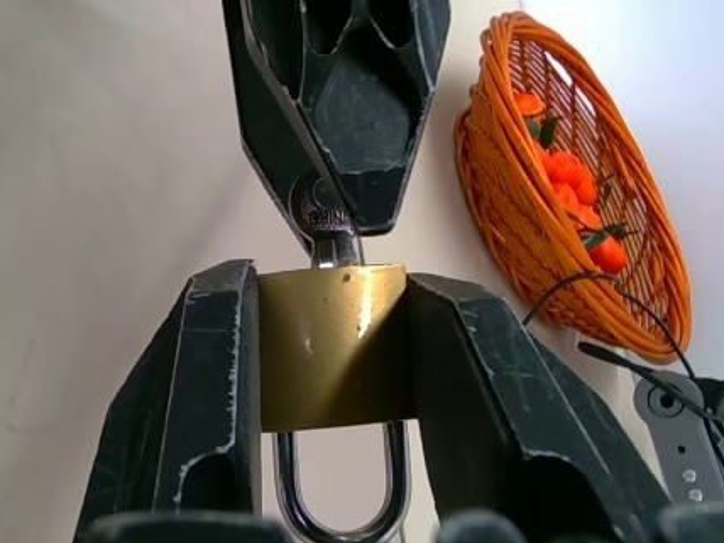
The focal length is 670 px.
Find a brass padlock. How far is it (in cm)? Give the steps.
Pixel: (332, 323)
Endpoints: (328, 269), (338, 426)
Apparent size = √((338 - 328)² + (426 - 269)²) = 157 px
Real size ≈ 2.2 cm
Depth = focal length · real size / apparent size = 670 · 2.2 / 157 = 9.4 cm
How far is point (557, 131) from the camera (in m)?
0.579
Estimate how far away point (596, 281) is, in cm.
39.3
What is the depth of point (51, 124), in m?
0.237
